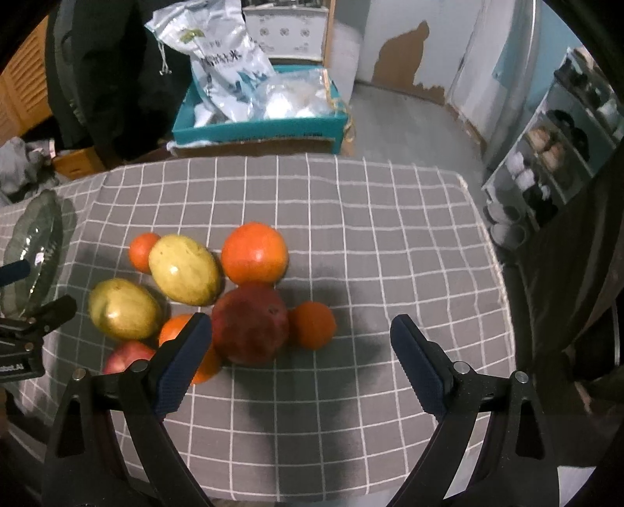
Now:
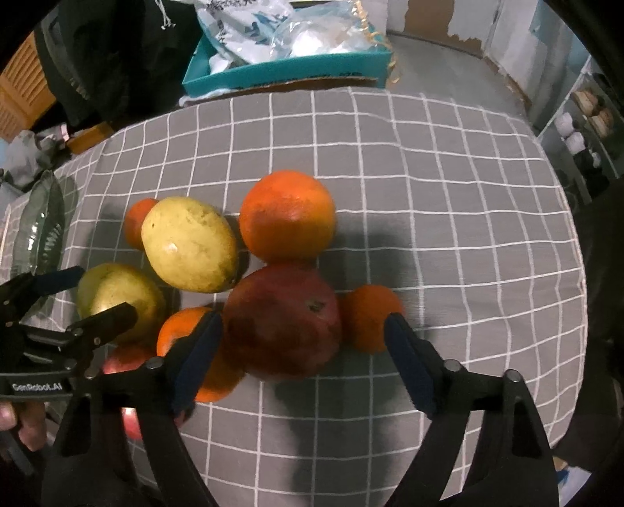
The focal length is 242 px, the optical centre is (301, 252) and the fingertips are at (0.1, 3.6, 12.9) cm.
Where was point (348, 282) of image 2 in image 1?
[296, 301]
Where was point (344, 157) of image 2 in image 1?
[297, 212]
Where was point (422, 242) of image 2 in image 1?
[353, 274]
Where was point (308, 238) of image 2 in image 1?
[268, 270]
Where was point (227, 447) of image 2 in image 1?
[206, 428]
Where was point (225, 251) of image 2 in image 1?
[212, 276]
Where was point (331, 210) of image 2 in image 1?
[285, 251]
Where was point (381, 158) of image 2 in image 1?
[325, 213]
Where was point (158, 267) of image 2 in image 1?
[163, 283]
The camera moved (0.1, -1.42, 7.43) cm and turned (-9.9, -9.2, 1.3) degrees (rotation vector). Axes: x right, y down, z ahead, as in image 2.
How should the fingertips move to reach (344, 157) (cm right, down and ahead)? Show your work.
Match in image 1: (297, 212)
Lens distortion: small
Without the rotation = (297, 212) rotated by (9.9, 9.2, -1.3) degrees = (335, 166)
Shift in x = 335 − 344 = -9 px, too small to triangulate
Depth by eye ≈ 20.0 cm
Right of the camera ≈ 3.8 cm
Down from the camera ≈ -8.4 cm
From the fingertips = (right, down, depth) − fingertips = (3.8, -8.4, 20.0) − (0.1, 3.6, 12.9) = (3.7, -12.0, 7.1) cm
Would the fingertips close on that exact spot? no
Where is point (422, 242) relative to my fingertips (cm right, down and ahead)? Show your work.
Match in image 1: (353, 274)
Lens distortion: too large to triangulate
Depth by eye ≈ 17.9 cm
Right of the camera ≈ 9.8 cm
Down from the camera ≈ -0.8 cm
From the fingertips = (right, down, depth) − fingertips = (9.8, -0.8, 17.9) − (0.1, 3.6, 12.9) = (9.7, -4.4, 5.0) cm
Would the fingertips close on that exact spot? no
